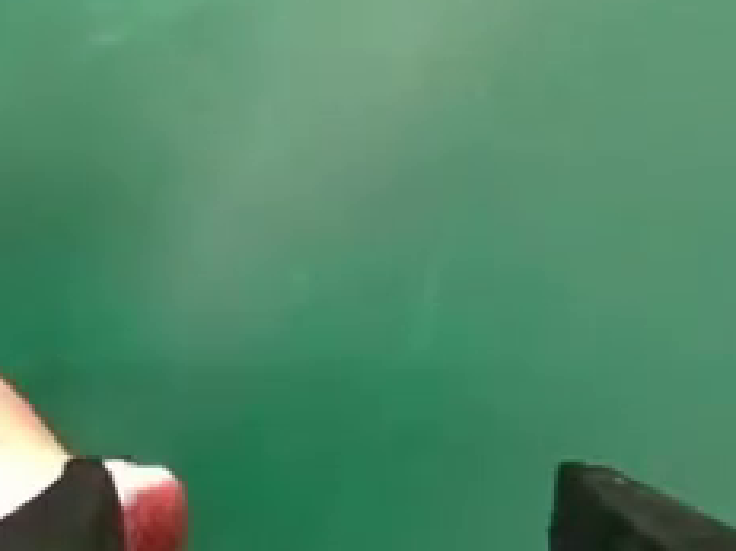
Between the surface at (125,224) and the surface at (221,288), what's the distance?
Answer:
16 mm
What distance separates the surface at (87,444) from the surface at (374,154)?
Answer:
57 mm
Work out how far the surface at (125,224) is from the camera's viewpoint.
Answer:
139 mm
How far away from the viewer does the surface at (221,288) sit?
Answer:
143 mm
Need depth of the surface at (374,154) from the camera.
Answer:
149 mm
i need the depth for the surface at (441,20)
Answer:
150 mm
